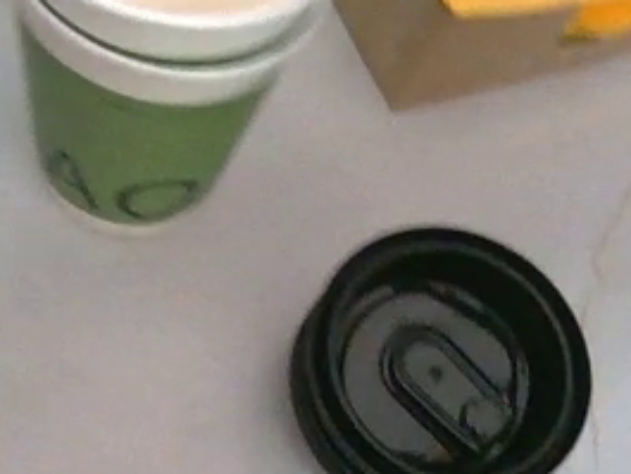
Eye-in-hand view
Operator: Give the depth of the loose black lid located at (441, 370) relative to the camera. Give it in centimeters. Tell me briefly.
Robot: Looks like 30.4 centimeters.
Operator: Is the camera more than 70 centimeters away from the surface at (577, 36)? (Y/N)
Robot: N.
